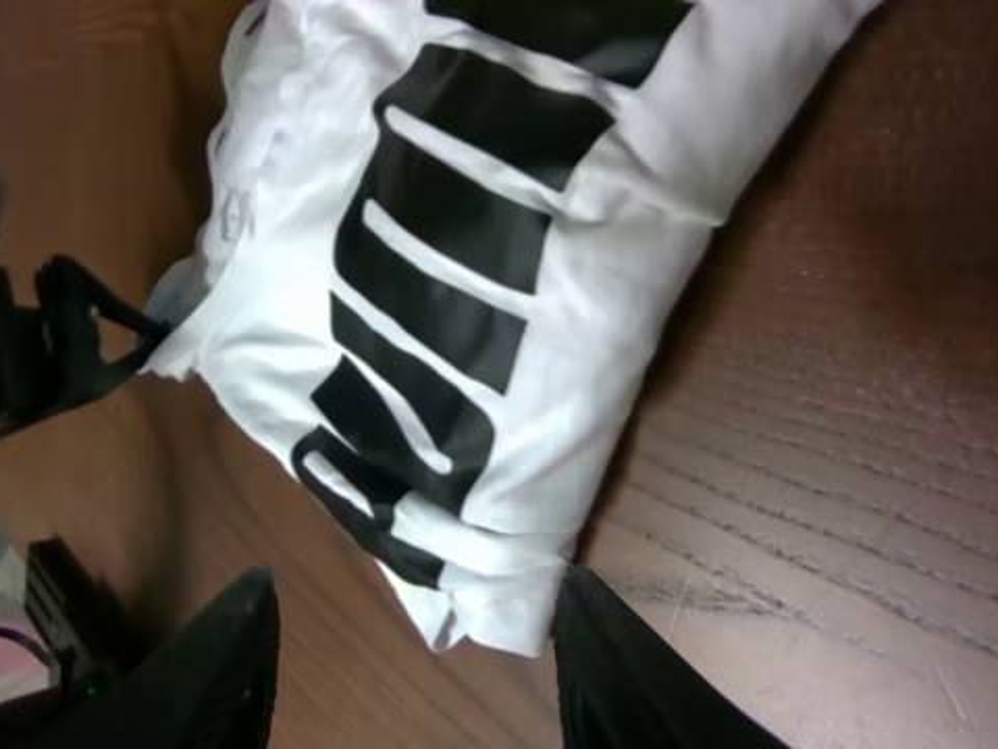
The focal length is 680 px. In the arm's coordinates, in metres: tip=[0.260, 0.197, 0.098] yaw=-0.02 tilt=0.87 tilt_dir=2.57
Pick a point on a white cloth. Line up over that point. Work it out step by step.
White cloth: at (620, 190)
Spot straight below the gripper: (725, 504)
Gap right in the image ≈ -0.006 m
Gap up in the image ≈ 0.073 m
Image right, in the arm's axes = (cos(yaw), sin(yaw)) = (cos(-0.02), sin(-0.02)) = (1.000, -0.020)
Image up, in the arm's axes = (-sin(yaw), cos(yaw)) = (0.020, 1.000)
Move = gap right · image right + gap up · image up = -0.006 · (1.000, -0.020) + 0.073 · (0.020, 1.000) = (-0.005, 0.073) m
Target = tip + move = (0.260, 0.197) + (-0.005, 0.073) = (0.255, 0.270) m
Distance to move = √((-0.005)² + 0.073²) = 0.073 m
Already lined up (within 0.02 m)? 0.073 ≥ 0.02, so no
